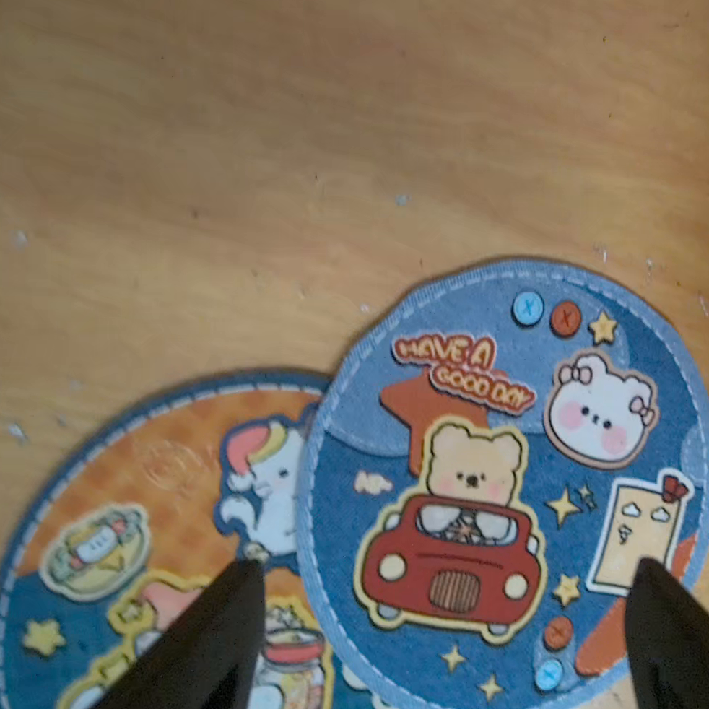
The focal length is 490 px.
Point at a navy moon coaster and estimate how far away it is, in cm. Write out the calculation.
Pixel: (512, 462)
Opposite edges: (362, 680), (645, 303)
Span in pixels = sqrt((645 - 362)^2 + (680 - 303)^2) = 471 px
Real span ≈ 18.6 cm
Depth = focal length * real span / span in pixels = 490 * 18.6 / 471 = 19.4 cm
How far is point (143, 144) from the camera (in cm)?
17.2
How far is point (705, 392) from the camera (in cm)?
21.8
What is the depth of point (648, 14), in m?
0.210
